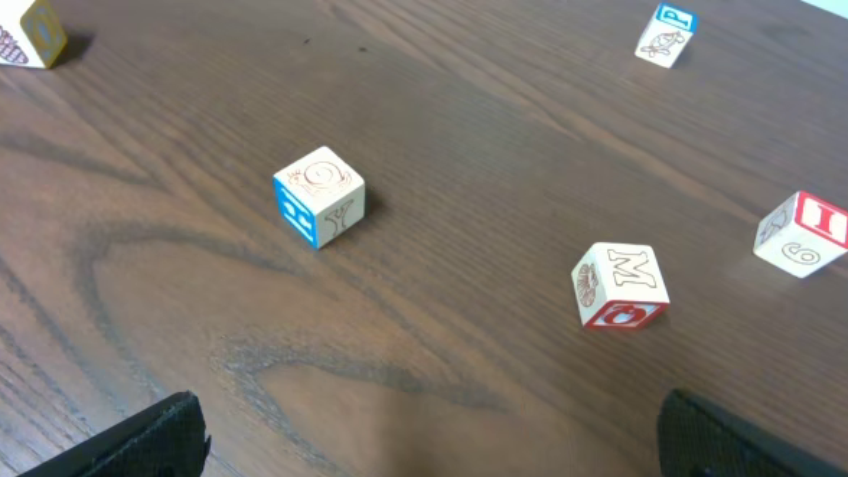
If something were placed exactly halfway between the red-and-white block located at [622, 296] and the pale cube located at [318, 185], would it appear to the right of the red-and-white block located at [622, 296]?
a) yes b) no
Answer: b
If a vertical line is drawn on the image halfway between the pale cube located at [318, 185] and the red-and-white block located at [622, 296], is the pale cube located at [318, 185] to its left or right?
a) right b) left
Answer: b
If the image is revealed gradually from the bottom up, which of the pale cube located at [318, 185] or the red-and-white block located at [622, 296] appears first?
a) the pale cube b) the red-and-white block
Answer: b
